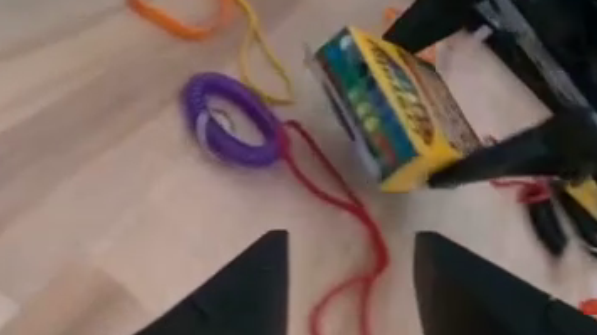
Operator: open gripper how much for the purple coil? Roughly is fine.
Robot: 5 cm
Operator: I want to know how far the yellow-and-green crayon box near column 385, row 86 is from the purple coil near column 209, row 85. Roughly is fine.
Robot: 8 cm
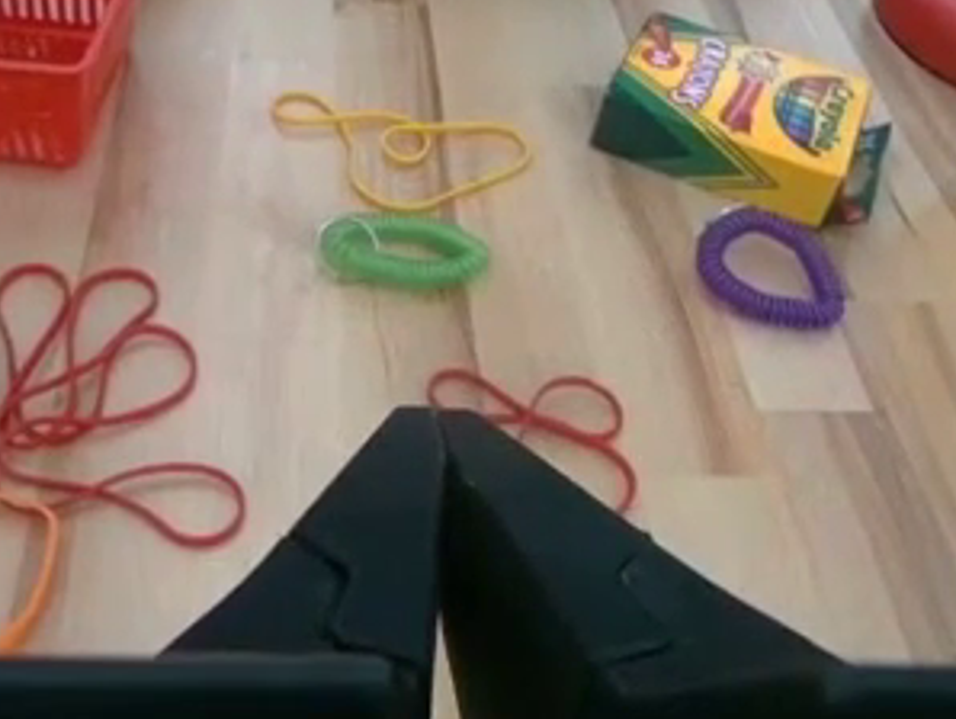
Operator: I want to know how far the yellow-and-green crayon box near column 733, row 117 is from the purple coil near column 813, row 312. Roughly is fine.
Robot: 9 cm
